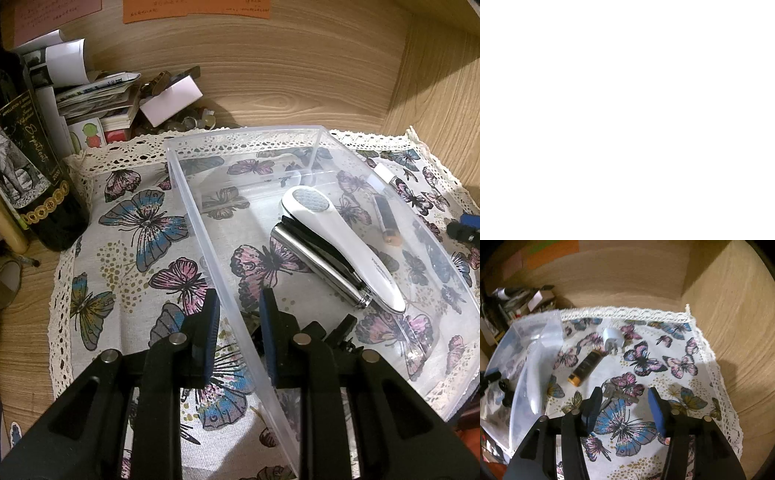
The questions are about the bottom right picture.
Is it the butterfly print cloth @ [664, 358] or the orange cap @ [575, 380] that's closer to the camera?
orange cap
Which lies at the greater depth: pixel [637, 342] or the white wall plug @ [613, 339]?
pixel [637, 342]
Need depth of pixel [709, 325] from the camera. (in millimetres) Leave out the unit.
177
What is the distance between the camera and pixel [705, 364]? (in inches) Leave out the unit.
7.6
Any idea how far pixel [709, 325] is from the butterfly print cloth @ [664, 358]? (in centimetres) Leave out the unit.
12.4
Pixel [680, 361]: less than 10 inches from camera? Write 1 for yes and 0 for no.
1
